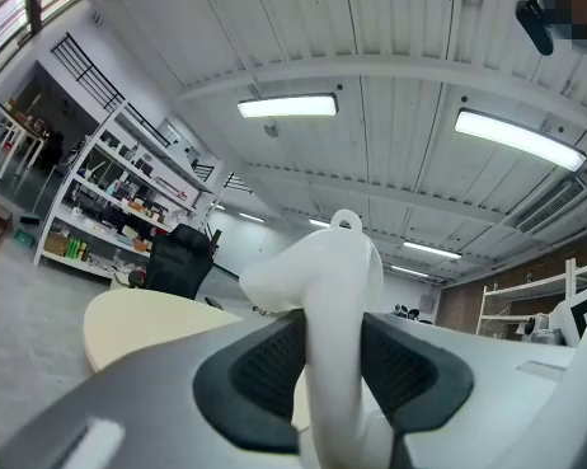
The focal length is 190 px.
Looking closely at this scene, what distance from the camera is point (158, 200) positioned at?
17.879 feet

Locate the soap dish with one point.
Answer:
(336,317)

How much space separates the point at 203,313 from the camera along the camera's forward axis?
1043 millimetres

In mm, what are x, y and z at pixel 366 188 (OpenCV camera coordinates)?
(1126, -712, 2761)

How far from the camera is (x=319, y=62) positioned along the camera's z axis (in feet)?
4.08

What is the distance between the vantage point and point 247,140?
3109 millimetres

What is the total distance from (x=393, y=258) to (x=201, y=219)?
516.0cm

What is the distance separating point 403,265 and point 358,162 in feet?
13.62

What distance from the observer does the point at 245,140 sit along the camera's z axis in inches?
123.17

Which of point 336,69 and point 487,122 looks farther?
point 336,69

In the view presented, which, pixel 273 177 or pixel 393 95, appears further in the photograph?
pixel 273 177

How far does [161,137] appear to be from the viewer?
6465mm

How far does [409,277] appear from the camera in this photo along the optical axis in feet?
17.41

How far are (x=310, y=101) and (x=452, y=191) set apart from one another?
2207 mm

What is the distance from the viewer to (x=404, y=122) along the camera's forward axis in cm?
152.0

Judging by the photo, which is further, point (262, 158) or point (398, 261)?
point (398, 261)

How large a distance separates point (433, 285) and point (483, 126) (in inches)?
222.14

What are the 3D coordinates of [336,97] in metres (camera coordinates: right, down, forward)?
(0.318, -1.134, 1.319)
